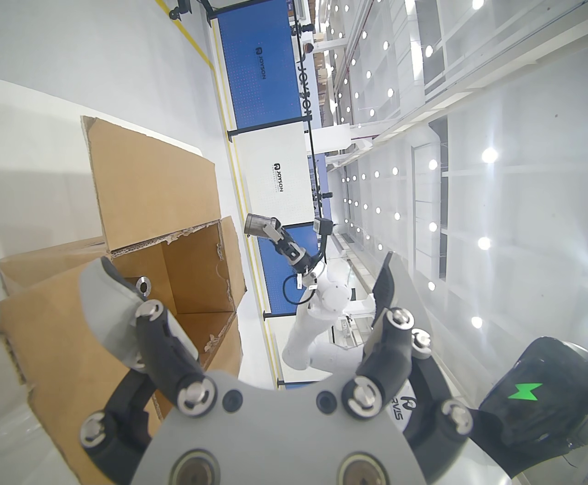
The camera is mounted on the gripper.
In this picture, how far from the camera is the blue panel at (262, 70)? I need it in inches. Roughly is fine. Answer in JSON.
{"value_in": 108}

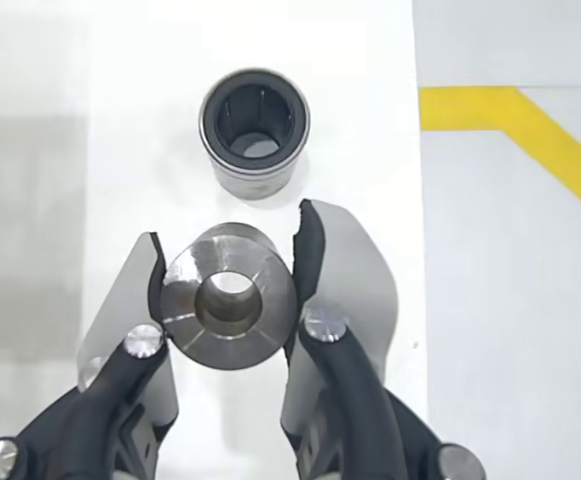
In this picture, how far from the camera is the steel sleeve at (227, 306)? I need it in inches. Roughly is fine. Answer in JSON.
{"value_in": 4}

